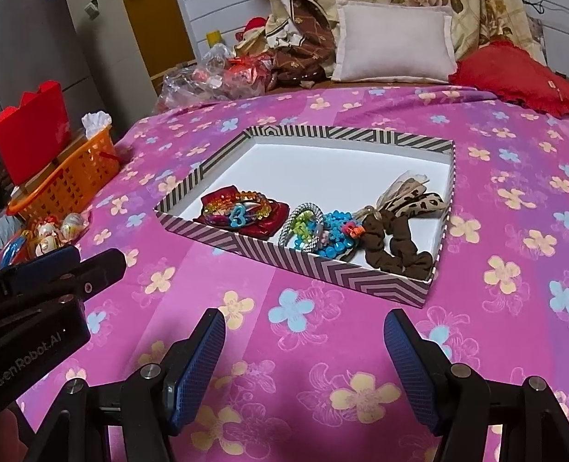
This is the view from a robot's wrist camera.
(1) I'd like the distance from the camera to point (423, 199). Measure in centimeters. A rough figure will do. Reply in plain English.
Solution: I'd estimate 26 cm.
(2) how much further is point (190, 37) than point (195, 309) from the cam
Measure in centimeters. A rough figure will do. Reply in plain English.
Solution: Depth difference is 82 cm.
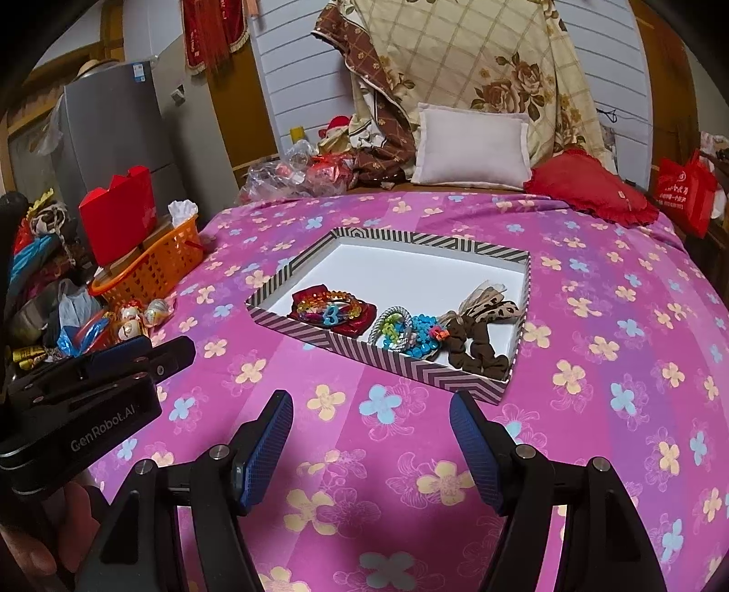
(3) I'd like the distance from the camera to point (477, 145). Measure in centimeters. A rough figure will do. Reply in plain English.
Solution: I'd estimate 75 cm.
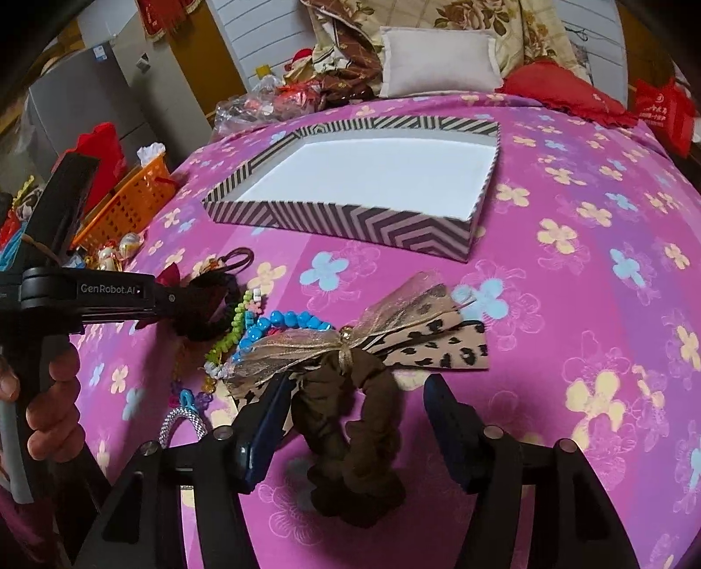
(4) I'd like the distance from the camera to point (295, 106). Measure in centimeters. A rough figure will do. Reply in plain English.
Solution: I'd estimate 71 cm.
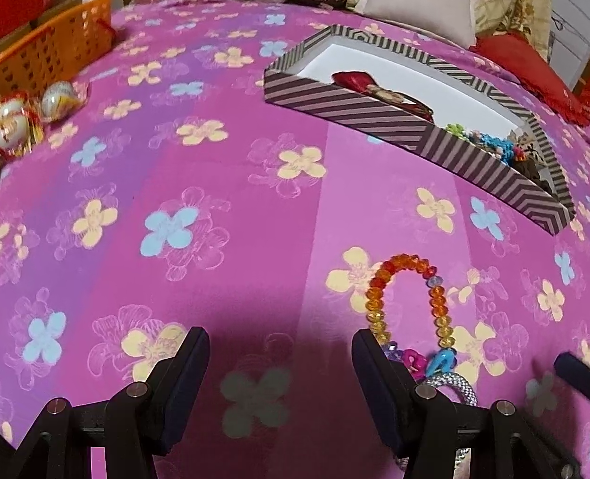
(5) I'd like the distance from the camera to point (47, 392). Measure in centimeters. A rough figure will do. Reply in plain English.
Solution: I'd estimate 10 cm.
